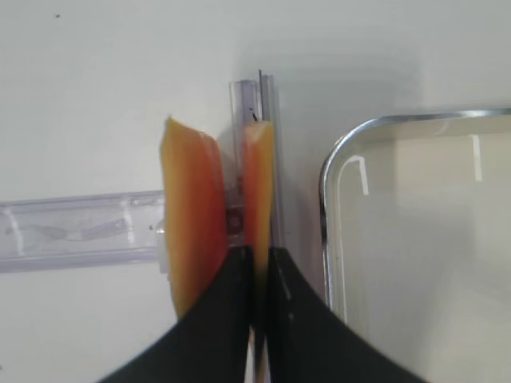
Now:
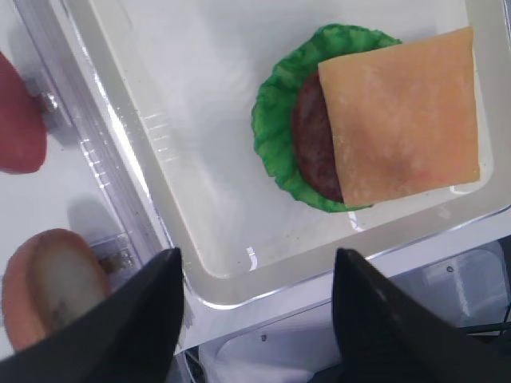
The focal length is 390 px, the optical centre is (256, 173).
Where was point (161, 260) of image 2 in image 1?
on the gripper
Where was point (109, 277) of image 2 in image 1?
out of view
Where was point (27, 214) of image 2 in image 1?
out of view
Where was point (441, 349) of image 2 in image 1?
on the gripper
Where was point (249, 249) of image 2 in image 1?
out of view
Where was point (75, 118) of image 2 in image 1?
out of view
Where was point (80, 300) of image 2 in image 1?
out of view
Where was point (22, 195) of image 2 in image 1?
out of view
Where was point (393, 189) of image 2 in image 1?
out of view
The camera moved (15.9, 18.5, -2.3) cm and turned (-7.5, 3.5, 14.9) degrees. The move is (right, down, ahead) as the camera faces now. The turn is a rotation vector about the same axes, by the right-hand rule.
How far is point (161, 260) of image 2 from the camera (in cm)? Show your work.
In image 1: it moves with the camera, so can't triangulate
Depth ≈ 10.6 cm
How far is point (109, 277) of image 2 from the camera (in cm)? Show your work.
In image 1: out of view, so can't triangulate
Depth ≈ 28.1 cm
